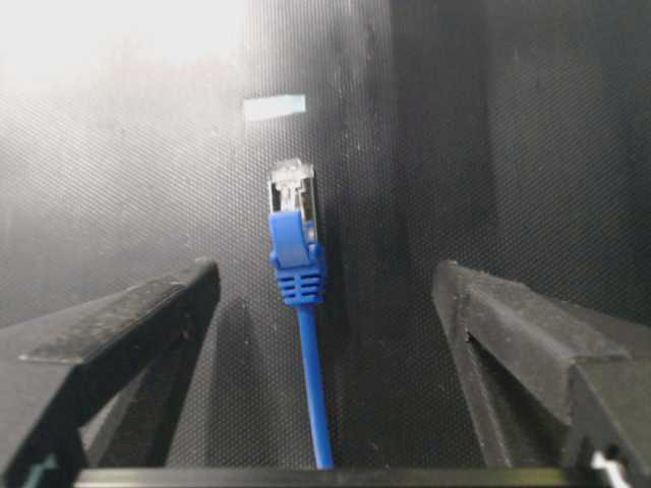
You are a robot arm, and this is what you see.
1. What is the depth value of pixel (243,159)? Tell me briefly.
The range from the camera to pixel (243,159) is 18.6 centimeters.
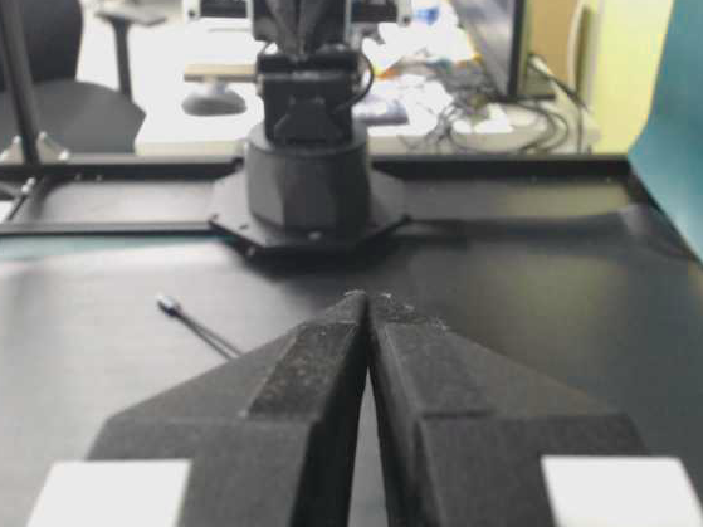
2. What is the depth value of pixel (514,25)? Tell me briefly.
The range from the camera to pixel (514,25) is 95.4 centimeters.
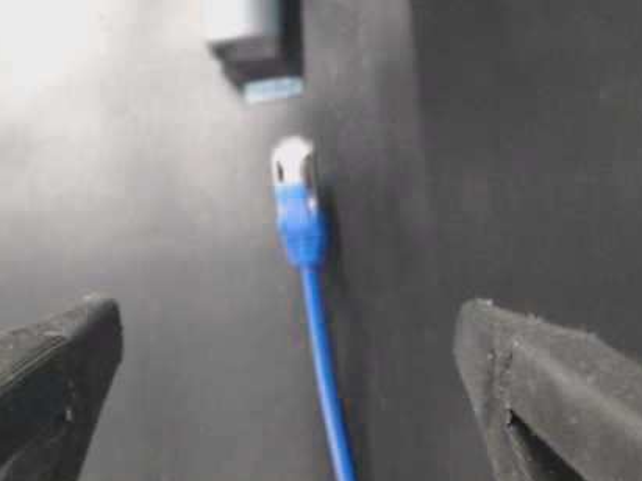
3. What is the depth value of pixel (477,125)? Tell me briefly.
The range from the camera to pixel (477,125) is 30.5 centimeters.
